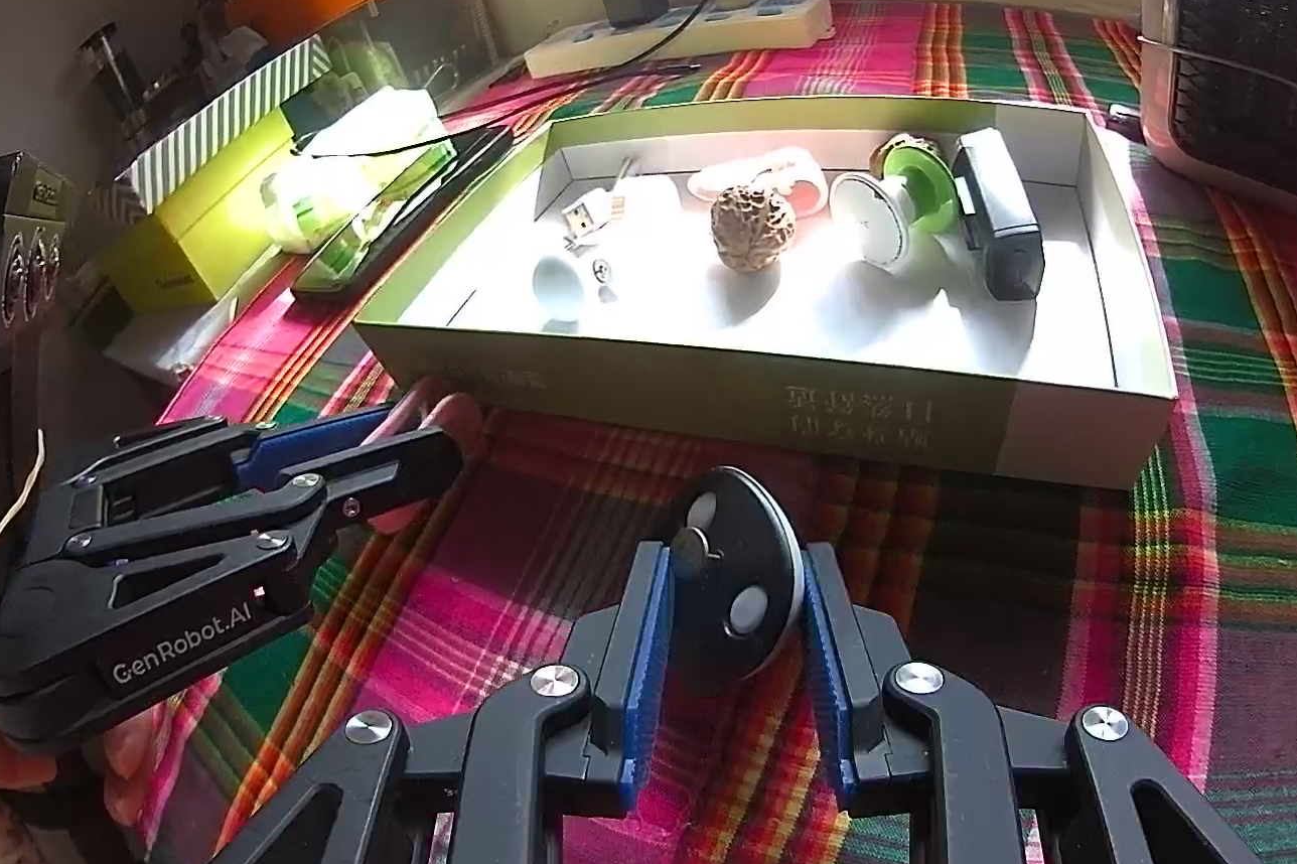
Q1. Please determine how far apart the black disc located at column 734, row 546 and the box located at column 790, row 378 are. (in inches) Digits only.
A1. 1.6

